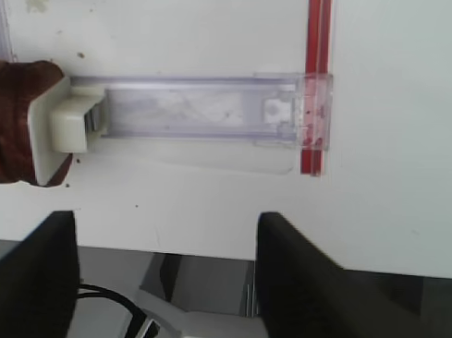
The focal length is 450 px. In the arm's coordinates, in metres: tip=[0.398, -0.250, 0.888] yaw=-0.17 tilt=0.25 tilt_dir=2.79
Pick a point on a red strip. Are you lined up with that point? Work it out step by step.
Red strip: at (314, 28)
Where the gripper would land: (223, 110)
Error right in the image ≈ 0.040 m
Error up in the image ≈ 0.042 m
Image right, in the arm's axes = (cos(yaw), sin(yaw)) = (cos(-0.17), sin(-0.17)) = (0.986, -0.169)
Image up, in the arm's axes = (-sin(yaw), cos(yaw)) = (0.169, 0.986)
Move = error right × image right + error up × image up = 0.040 × (0.986, -0.169) + 0.042 × (0.169, 0.986) = (0.047, 0.035) m
Goal = tip + move = (0.398, -0.250) + (0.047, 0.035) = (0.445, -0.215) m
Length of the move = √(0.047² + 0.035²) = 0.059 m
Lined up (within 0.02 m)? 0.059 ≥ 0.02, so no
